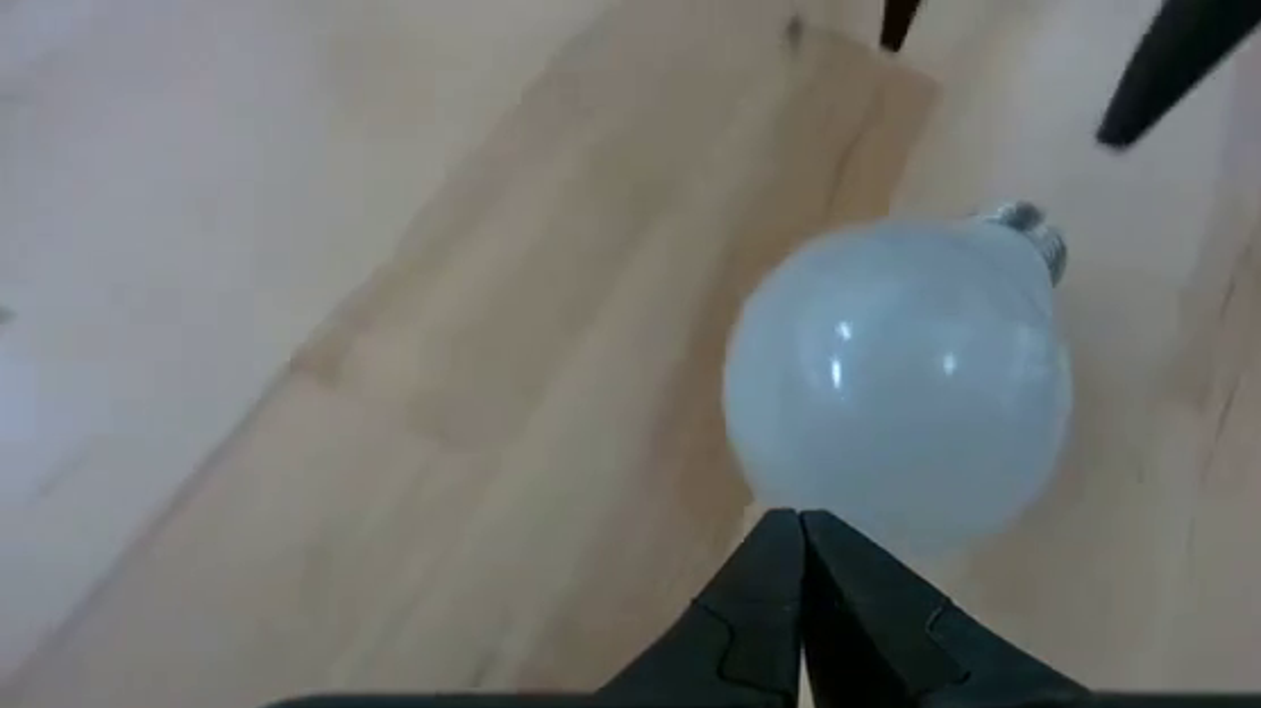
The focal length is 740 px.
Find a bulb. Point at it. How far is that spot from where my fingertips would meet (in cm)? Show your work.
Where the fingertips would meet: at (800, 541), depth ≈ 11.0 cm
Bulb: at (899, 386), depth ≈ 11.3 cm
Forward = object depth − fingertip depth = 11.3 − 11.0 = 0.3 cm
Right of the fingertips ≈ 1.6 cm
Down from the fingertips ≈ -2.3 cm
Distance = √(forward² + right² + down²) = √(0.3² + 1.6² + (-2.3)²) = 2.8 cm
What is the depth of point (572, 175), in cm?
17.1
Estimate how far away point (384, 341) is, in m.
0.146
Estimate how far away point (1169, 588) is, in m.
0.156
